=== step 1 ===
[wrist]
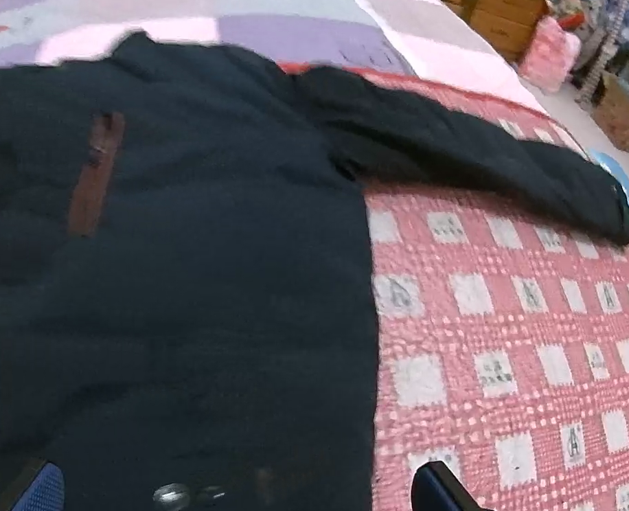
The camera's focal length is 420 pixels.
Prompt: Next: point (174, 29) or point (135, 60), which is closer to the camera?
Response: Point (135, 60)

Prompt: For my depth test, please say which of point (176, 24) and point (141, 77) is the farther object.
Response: Point (176, 24)

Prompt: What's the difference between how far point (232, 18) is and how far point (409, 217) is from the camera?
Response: About 0.294 m

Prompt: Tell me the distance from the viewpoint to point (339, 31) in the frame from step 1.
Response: About 0.714 m

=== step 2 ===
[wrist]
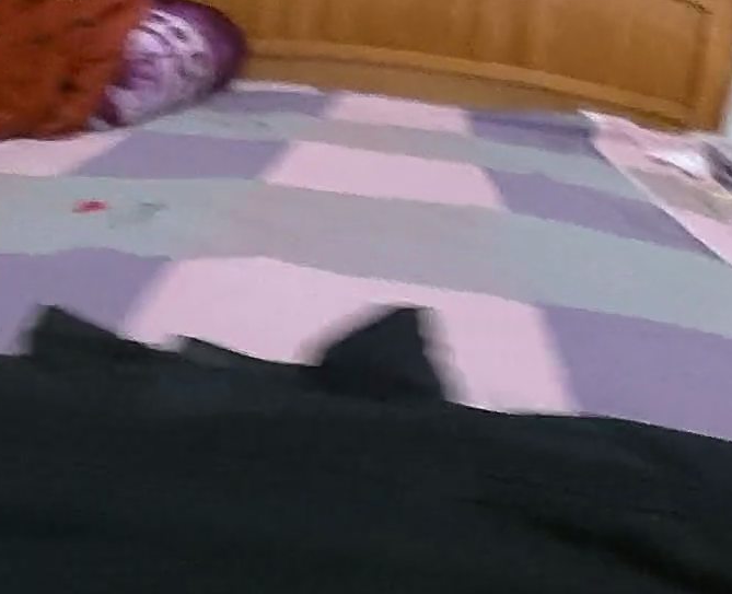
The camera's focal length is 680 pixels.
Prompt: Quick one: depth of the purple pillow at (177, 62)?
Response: About 1.342 m

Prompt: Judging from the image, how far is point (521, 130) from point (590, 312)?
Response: About 1.103 m

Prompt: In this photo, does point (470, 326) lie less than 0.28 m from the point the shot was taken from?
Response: No

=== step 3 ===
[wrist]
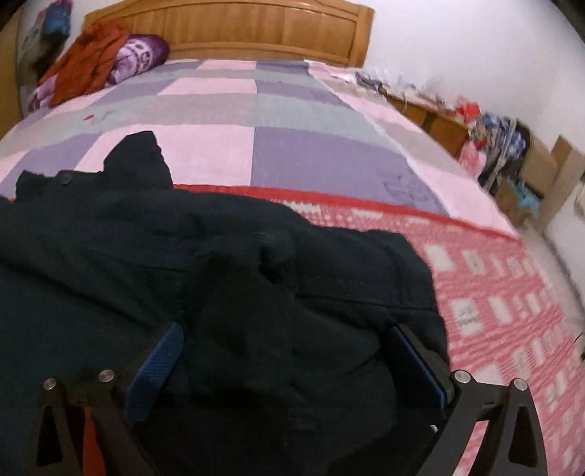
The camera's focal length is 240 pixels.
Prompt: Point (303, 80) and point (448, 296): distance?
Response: About 1.069 m

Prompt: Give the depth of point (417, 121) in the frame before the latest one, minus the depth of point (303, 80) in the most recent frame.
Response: 0.526 m

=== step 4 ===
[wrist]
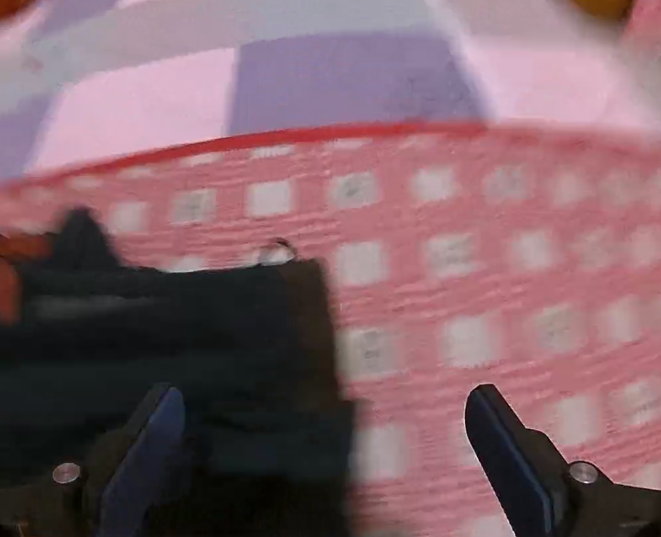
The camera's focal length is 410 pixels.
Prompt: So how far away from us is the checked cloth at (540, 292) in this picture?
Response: About 0.332 m

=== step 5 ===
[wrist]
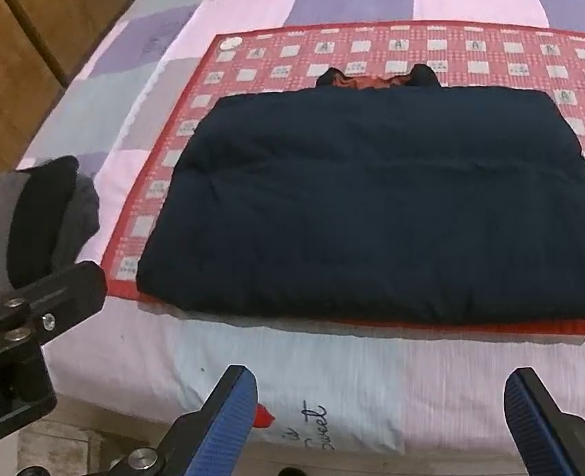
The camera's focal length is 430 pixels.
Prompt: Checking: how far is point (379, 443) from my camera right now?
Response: About 0.464 m

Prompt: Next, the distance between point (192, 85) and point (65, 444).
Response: About 0.864 m

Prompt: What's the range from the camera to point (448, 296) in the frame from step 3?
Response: About 0.209 m

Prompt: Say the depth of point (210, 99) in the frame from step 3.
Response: About 0.540 m

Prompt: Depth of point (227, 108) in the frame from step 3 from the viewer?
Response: About 0.488 m

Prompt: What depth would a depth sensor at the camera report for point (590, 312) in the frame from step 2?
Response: About 0.572 m

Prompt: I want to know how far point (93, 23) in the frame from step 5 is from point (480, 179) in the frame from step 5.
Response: About 2.573 m

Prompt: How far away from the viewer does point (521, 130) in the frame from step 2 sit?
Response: About 1.576 m

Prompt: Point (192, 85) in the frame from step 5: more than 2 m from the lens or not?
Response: No

